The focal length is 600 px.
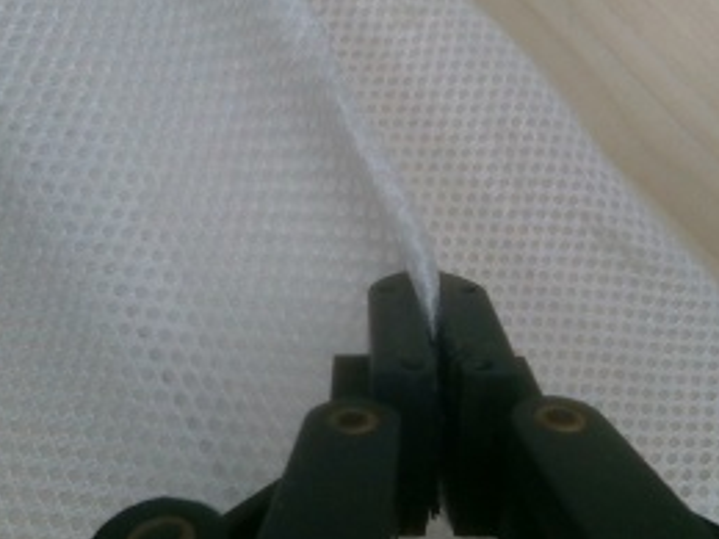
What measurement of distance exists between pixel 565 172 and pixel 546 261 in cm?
2.4

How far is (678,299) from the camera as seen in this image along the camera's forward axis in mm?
154

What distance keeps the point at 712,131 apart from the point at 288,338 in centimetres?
13.2

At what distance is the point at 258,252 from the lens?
12.2 centimetres

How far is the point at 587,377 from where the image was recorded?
0.142 meters

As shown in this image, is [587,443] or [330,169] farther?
[330,169]

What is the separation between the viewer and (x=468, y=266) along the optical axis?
15.0 cm

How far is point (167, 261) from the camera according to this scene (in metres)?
0.118

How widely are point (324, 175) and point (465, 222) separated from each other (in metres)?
0.046

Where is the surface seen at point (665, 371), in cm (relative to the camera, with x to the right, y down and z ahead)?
(7.6, 2.5, 14.7)

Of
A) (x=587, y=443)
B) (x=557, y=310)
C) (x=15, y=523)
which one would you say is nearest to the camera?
(x=587, y=443)

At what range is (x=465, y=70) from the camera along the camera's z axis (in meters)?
0.160

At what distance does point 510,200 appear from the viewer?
154 mm

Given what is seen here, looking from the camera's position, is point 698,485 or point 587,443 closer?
point 587,443

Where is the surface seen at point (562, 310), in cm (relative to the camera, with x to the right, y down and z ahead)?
(5.1, 1.0, 15.0)

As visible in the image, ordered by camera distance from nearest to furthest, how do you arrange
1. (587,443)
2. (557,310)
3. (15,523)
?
(587,443) < (15,523) < (557,310)

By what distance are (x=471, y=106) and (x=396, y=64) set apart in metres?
0.023

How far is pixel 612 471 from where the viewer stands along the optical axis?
0.196 ft

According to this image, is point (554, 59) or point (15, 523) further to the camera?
point (554, 59)

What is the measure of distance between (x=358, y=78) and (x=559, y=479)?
123mm

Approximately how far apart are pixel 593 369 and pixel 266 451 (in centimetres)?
8.1

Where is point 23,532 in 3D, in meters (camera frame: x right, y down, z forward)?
(-0.057, 0.044, 0.101)

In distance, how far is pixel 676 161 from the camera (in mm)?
163
